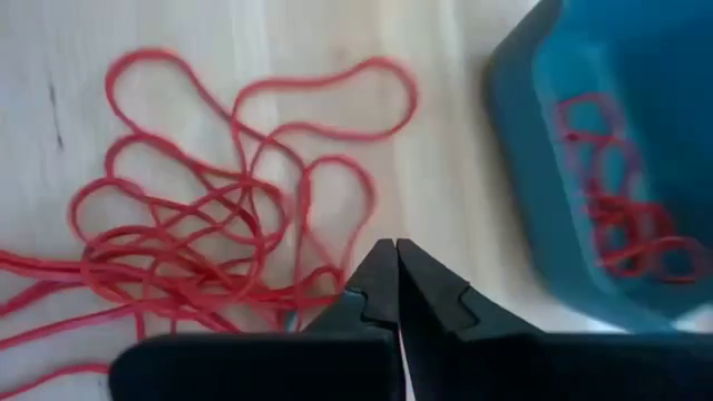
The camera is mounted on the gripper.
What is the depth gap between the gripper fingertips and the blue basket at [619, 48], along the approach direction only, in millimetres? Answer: 114 millimetres.
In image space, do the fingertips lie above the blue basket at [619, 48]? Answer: No.
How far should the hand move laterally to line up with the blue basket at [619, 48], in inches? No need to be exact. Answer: 5 inches right.
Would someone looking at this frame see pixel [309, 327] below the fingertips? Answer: Yes.
